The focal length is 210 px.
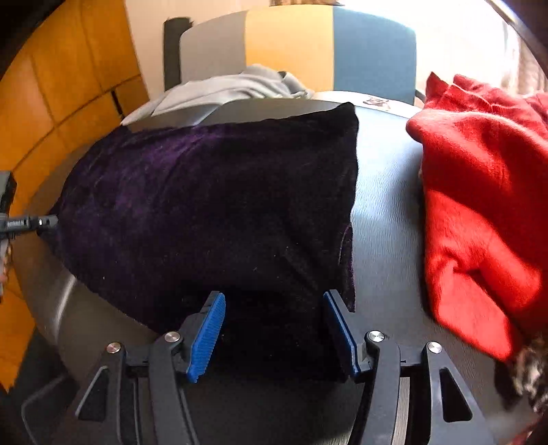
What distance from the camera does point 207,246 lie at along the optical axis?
6.06 inches

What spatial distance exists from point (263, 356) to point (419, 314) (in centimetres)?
11.6

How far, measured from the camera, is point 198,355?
7.0 centimetres

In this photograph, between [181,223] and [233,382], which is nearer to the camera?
[233,382]

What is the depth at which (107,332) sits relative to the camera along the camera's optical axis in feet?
0.43

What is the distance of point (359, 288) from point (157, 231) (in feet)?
0.57

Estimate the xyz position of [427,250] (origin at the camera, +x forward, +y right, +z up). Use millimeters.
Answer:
(144, 130, -10)

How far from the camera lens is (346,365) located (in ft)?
0.23

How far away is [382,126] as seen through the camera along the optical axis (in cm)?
30.9

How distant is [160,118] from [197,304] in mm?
531

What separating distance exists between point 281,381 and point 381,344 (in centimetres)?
7.3

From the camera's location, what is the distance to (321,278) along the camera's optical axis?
13.4 cm

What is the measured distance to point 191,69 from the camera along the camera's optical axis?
2.587ft

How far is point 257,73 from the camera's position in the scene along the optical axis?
2.235 feet

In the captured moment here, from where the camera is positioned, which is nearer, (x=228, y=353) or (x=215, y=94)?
(x=228, y=353)

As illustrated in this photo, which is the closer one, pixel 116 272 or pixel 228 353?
pixel 228 353

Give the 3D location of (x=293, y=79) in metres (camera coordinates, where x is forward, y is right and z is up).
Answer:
(0.681, 0.078, 0.656)

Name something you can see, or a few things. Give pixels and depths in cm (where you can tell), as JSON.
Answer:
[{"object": "patterned cloth", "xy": [531, 370]}, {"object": "grey garment", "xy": [233, 89], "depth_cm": 63.4}, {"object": "red garment", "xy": [480, 205]}]
